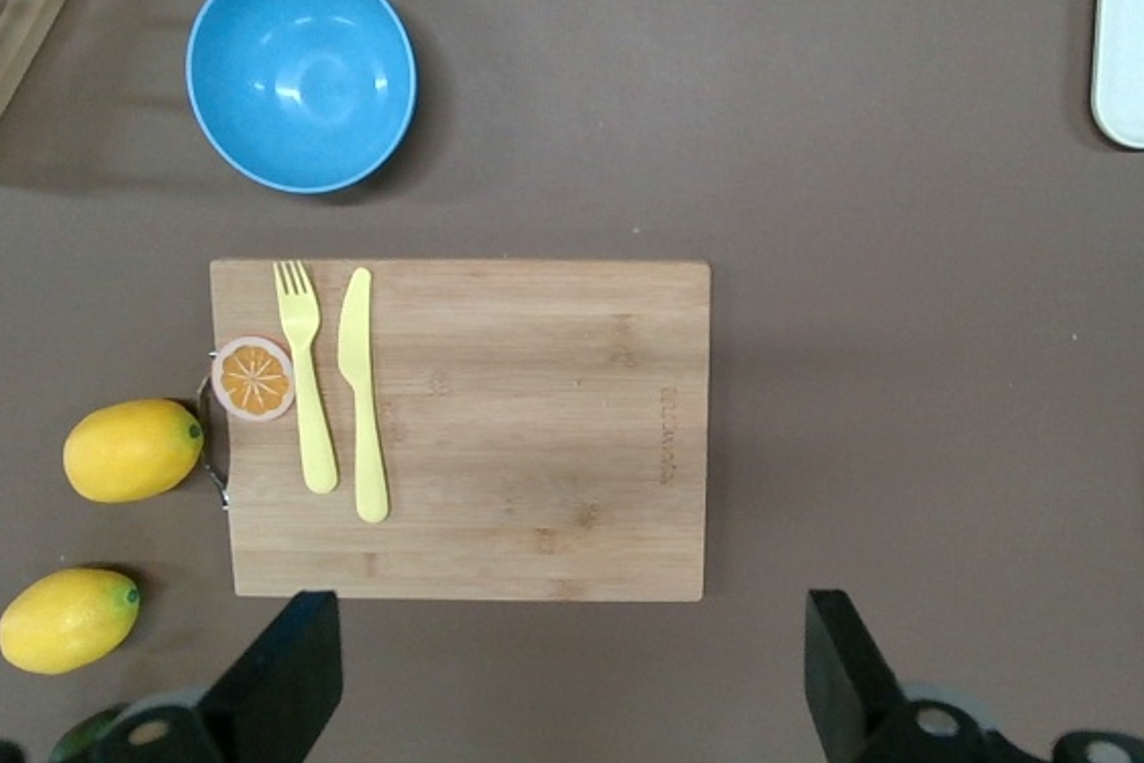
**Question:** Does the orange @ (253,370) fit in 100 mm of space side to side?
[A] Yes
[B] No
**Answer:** A

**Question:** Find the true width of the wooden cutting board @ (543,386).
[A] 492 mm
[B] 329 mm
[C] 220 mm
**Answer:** B

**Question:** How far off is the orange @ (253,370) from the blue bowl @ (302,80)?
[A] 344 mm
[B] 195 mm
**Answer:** B

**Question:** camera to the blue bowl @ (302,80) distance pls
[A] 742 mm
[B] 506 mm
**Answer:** B

